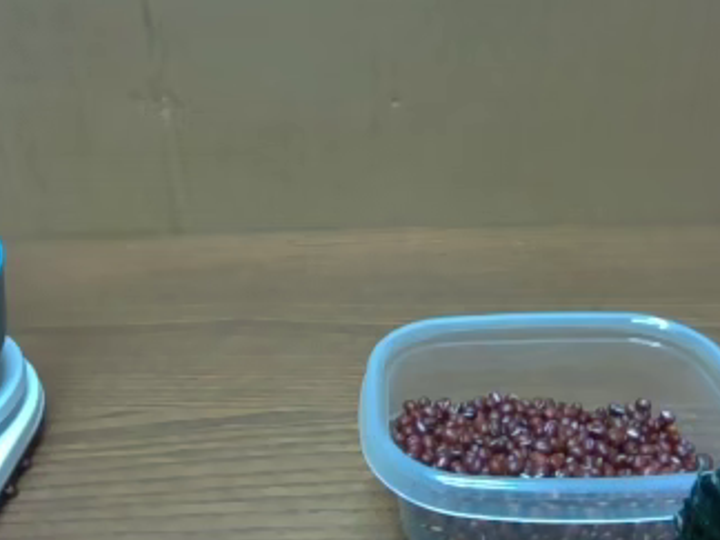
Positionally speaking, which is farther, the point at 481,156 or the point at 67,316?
the point at 481,156

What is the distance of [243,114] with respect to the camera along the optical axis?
0.592 m

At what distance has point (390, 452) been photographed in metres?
0.272

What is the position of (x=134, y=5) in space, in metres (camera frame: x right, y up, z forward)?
(-0.178, 0.208, 0.553)

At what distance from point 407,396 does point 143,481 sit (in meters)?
0.142

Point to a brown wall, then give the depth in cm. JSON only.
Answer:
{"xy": [341, 30], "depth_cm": 55.9}

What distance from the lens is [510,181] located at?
0.613 meters

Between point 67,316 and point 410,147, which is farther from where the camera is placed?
point 410,147

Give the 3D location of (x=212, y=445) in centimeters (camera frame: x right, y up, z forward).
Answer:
(-8.0, -9.4, 38.8)

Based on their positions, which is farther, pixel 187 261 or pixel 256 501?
pixel 187 261

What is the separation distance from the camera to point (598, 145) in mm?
597

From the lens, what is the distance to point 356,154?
60.4 cm

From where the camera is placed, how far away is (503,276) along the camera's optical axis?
0.547m

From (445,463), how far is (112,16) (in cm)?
44.4

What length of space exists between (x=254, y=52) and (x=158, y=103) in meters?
0.092

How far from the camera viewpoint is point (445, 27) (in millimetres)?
556

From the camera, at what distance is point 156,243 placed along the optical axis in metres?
0.622

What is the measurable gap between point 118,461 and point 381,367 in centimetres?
16.0
